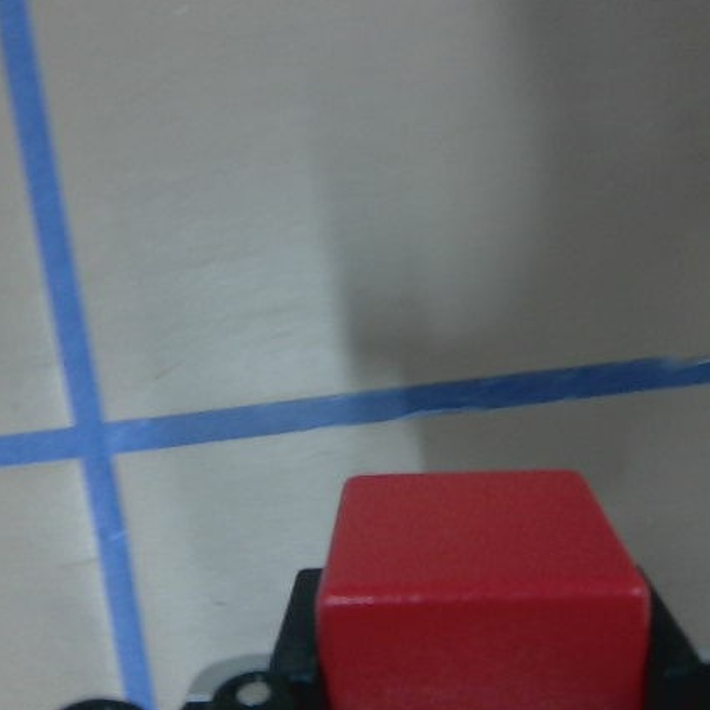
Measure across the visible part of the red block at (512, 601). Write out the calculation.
Physical span: about 5.3 cm
Opposite edges: (319, 601), (648, 601)
Span in the image = 648 - 319 = 329 px
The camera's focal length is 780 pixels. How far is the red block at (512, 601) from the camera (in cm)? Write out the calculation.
Depth = focal length * physical span / span in the image = 780 * 5.3 / 329 = 12.6 cm
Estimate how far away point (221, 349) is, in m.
0.232
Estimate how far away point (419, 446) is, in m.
0.234
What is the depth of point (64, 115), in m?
0.223
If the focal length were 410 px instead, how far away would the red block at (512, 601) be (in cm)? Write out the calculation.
Depth = focal length * physical span / span in the image = 410 * 5.3 / 329 = 6.6 cm
